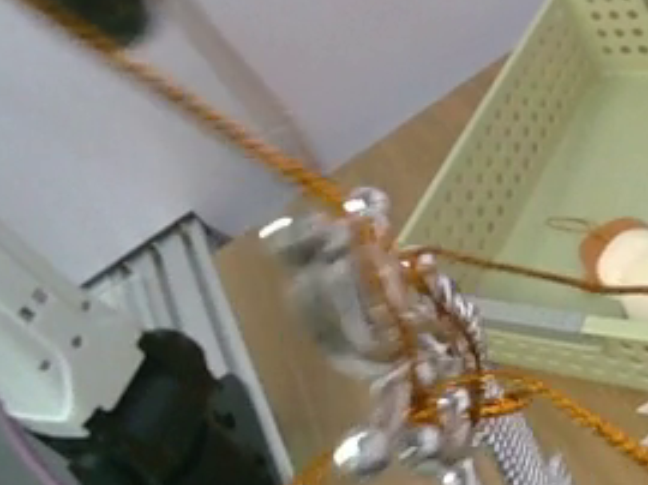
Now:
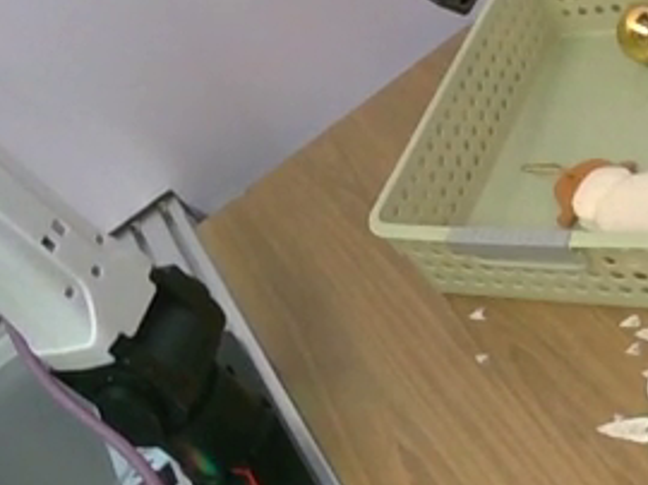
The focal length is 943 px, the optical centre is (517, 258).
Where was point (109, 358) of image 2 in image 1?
[83, 433]
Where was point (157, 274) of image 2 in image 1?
[146, 340]
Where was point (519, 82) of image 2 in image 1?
[553, 125]
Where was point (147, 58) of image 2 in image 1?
[171, 78]
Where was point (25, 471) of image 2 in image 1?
out of view
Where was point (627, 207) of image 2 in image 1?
out of view
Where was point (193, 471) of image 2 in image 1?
out of view
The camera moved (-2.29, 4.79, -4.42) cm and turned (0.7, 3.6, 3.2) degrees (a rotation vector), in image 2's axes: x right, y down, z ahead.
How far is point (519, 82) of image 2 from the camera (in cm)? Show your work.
In image 1: (553, 125)
Lens distortion: small
Without the rotation = (553, 125) rotated by (-0.7, -3.6, -3.2) degrees = (487, 137)
Disparity in y = 137 − 82 = 55 px
Pixels from centre = 137 − 258 = -121 px
Depth = (focal length × move down − pixels from centre × move ahead) ÷ disparity = (943 × 4.79 − (-121) × (-4.42)) ÷ 55 = (4516.97 − 534.82) ÷ 55 = 3982.15 ÷ 55 = 72.4 cm
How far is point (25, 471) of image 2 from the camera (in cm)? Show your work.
In image 1: out of view, so can't triangulate
Depth ≈ 68.3 cm
